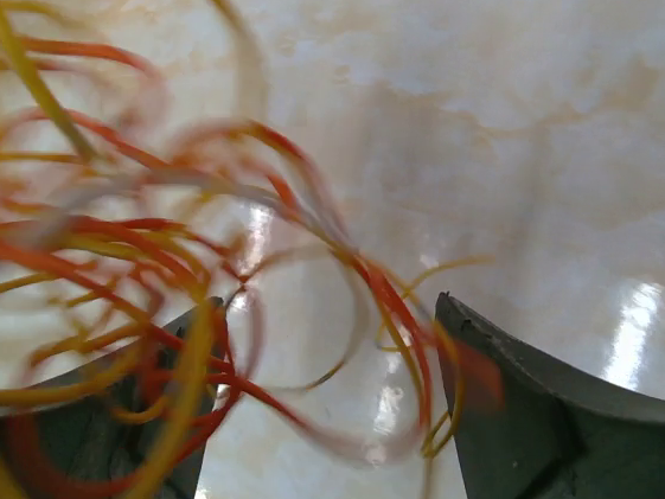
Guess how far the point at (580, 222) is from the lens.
163 millimetres
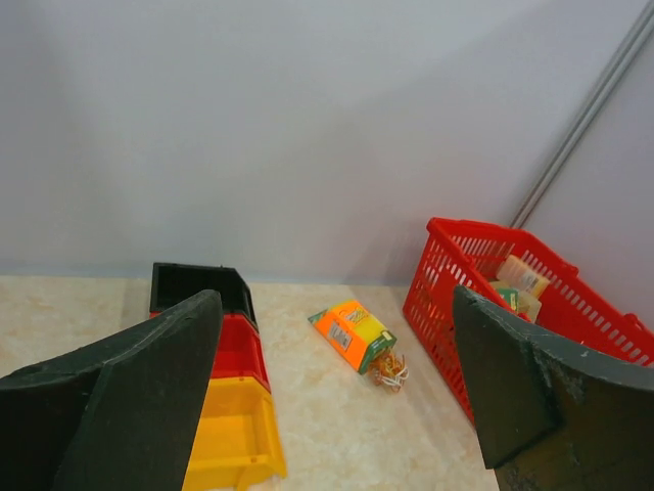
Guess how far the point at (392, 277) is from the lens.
1031 millimetres
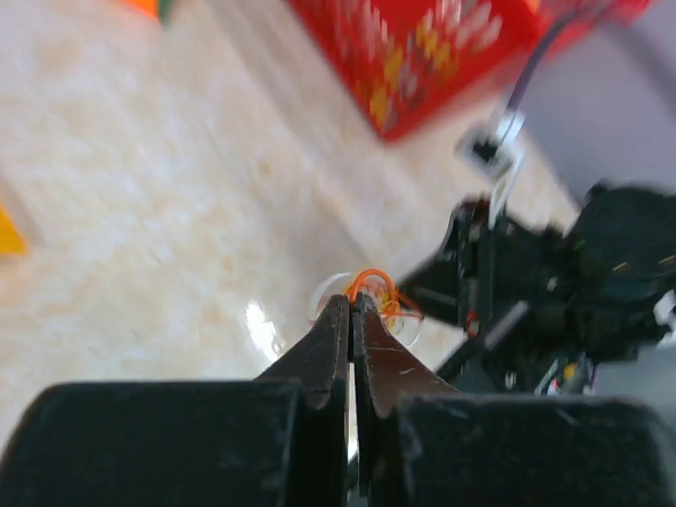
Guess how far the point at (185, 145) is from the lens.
426 millimetres
